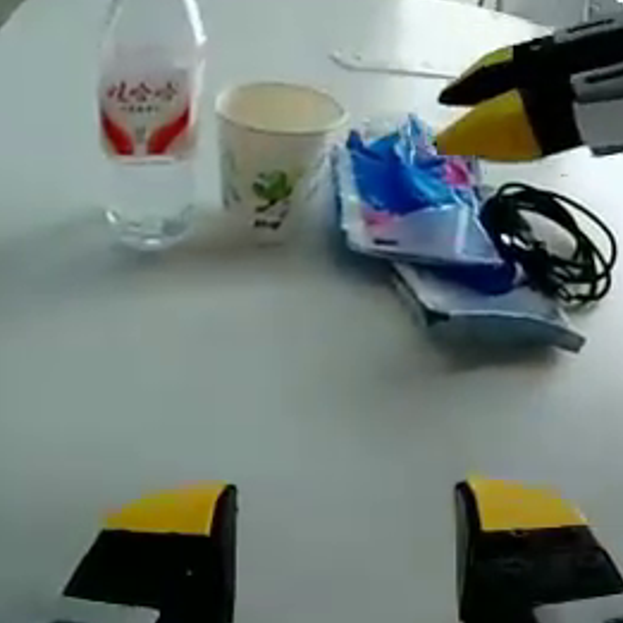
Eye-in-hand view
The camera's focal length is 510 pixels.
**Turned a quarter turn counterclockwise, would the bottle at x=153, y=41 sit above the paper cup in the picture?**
no

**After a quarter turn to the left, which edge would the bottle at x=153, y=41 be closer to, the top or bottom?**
bottom

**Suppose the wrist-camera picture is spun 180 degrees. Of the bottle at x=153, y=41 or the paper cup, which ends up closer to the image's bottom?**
the bottle

